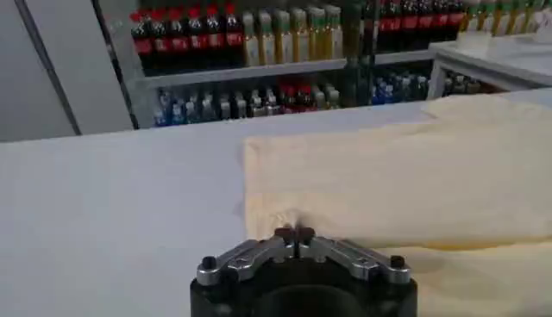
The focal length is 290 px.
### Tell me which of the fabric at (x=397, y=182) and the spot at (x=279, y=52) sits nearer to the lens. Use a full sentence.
The fabric at (x=397, y=182) and the spot at (x=279, y=52) differ in depth, and the closer of them is the fabric at (x=397, y=182).

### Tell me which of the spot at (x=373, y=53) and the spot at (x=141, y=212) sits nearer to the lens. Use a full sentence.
The spot at (x=373, y=53) and the spot at (x=141, y=212) differ in depth, and the closer of them is the spot at (x=141, y=212).

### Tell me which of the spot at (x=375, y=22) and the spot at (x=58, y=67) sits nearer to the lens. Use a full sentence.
The spot at (x=375, y=22) and the spot at (x=58, y=67) differ in depth, and the closer of them is the spot at (x=375, y=22).

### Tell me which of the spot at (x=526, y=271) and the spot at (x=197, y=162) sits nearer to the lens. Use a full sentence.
The spot at (x=526, y=271) and the spot at (x=197, y=162) differ in depth, and the closer of them is the spot at (x=526, y=271).

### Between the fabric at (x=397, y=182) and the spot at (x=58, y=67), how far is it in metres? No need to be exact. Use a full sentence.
In the real scene, the spot at (x=58, y=67) and the fabric at (x=397, y=182) are separated by 2.03 metres, point to point.

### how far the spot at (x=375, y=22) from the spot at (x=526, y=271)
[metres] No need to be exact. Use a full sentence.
The distance from the spot at (x=375, y=22) to the spot at (x=526, y=271) is 1.10 metres.

